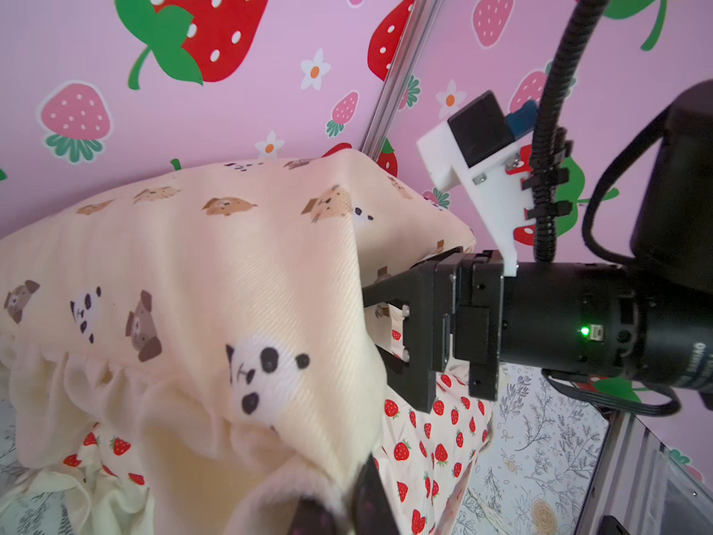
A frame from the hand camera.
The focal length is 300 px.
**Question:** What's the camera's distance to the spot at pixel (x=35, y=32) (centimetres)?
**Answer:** Approximately 27.9 centimetres.

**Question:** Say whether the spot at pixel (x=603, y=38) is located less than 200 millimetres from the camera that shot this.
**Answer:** No

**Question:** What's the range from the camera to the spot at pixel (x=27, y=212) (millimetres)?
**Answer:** I'd estimate 365 millimetres.

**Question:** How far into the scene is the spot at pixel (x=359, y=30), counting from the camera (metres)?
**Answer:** It's 0.504 metres away.

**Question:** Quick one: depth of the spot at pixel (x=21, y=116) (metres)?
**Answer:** It's roughly 0.307 metres from the lens.

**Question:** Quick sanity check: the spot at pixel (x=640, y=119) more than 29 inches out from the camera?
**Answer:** No

